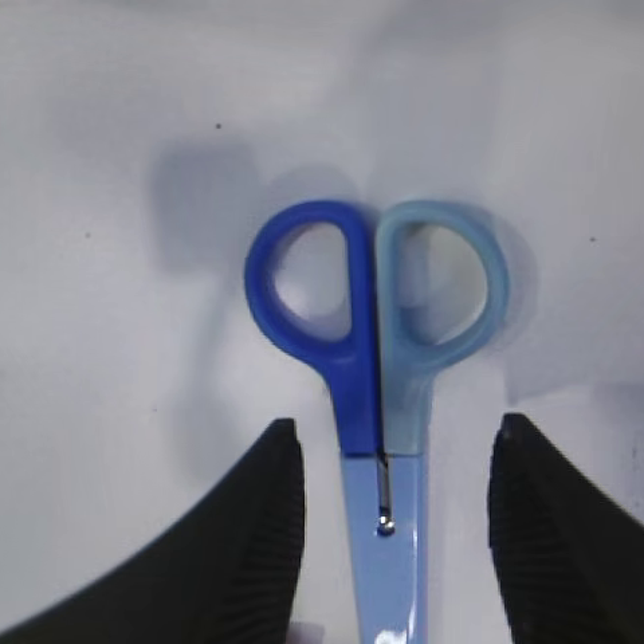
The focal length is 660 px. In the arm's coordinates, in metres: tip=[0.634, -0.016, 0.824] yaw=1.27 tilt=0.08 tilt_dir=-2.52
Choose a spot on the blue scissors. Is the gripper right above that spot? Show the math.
Blue scissors: at (376, 336)
Spot straight below the gripper: (396, 388)
Error right in the image ≈ -0.004 m
Error up in the image ≈ 0.010 m
Image right, in the arm's axes = (cos(yaw), sin(yaw)) = (cos(1.27), sin(1.27)) = (0.296, 0.955)
Image up, in the arm's axes = (-sin(yaw), cos(yaw)) = (-0.955, 0.296)
Move = error right · image right + error up · image up = -0.004 · (0.296, 0.955) + 0.010 · (-0.955, 0.296) = (-0.011, -0.001) m
Target = tip + move = (0.634, -0.016) + (-0.011, -0.001) = (0.623, -0.017) m
Length of the move = √((-0.011)² + (-0.001)²) = 0.011 m
Lined up (within 0.02 m)? 0.011 < 0.02, so yes
